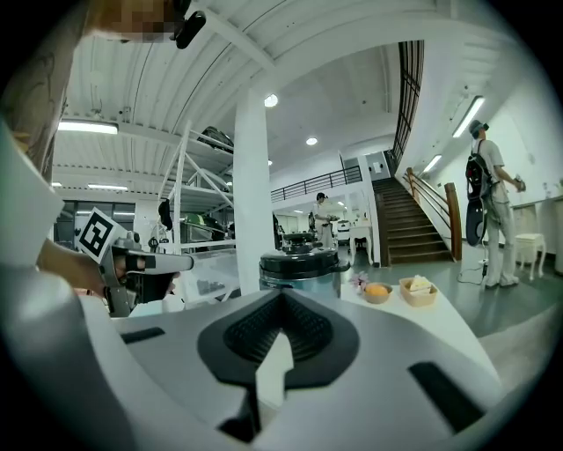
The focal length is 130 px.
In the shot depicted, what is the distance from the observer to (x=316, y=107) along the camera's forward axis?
4.239 metres

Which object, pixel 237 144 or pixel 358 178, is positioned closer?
pixel 237 144

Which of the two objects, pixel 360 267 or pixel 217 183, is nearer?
pixel 217 183

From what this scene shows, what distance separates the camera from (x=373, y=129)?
15.252ft

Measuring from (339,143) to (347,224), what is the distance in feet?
13.816

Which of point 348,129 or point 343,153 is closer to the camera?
point 348,129

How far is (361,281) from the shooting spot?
0.476 m

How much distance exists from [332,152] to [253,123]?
682.8cm

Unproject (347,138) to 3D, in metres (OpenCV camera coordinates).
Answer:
(3.281, -4.174, 5.598)

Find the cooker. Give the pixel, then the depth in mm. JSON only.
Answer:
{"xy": [301, 269], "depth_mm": 300}

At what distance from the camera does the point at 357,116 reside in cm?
451.0

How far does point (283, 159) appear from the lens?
734.4cm

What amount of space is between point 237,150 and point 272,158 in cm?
701.2

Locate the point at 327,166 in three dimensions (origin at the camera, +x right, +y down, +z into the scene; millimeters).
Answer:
(2489, -2975, 6622)

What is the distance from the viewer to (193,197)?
42.26 inches

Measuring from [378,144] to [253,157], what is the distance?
743.0 cm

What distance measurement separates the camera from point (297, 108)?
4262 mm

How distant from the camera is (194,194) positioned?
3.243ft
